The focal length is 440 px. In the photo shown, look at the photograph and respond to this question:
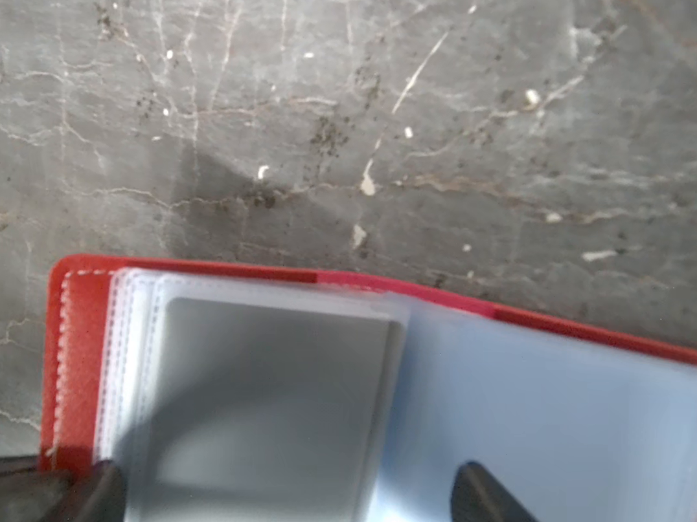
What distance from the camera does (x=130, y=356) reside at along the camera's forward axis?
8.7 centimetres

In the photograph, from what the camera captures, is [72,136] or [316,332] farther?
[72,136]

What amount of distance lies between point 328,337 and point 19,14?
0.13 m

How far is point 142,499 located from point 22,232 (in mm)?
98

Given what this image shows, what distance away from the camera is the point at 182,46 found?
0.11m

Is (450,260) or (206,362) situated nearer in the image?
(206,362)

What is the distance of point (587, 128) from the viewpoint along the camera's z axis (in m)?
0.10

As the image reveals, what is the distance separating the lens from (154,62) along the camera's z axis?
0.12 m

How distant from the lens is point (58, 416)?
8.7 centimetres

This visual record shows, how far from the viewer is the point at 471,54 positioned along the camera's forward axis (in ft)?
0.34

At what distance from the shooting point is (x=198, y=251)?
122 mm

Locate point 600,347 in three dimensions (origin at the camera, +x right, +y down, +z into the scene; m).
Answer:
(0.053, 0.017, 0.103)

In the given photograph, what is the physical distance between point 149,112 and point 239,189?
0.114 feet

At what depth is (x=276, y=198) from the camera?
11.6cm

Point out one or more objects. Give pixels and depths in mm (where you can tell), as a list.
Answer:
- clear sleeves (571,415)
- grey card (274,381): 95 mm

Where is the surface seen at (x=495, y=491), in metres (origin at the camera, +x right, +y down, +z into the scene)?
(0.026, 0.040, 0.087)

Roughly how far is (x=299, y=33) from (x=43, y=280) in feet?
0.36
